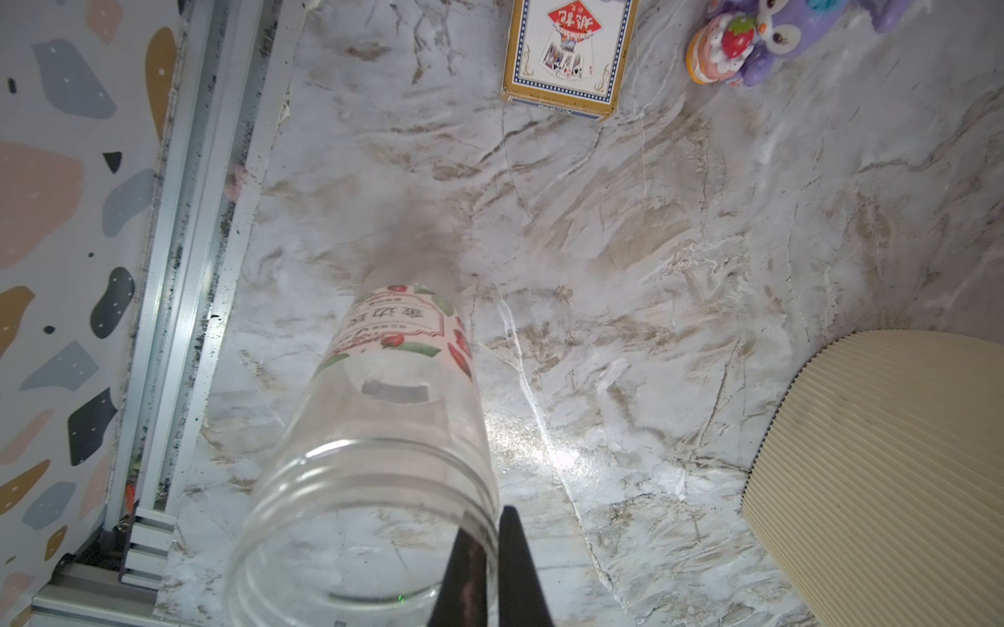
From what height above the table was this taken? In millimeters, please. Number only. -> 221
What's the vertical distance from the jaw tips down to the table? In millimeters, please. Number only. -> 151
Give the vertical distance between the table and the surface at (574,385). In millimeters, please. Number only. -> 0
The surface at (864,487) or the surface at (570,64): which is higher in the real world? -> surface at (864,487)
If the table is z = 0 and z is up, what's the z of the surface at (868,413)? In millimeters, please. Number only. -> 54
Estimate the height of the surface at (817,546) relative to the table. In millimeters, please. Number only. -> 68
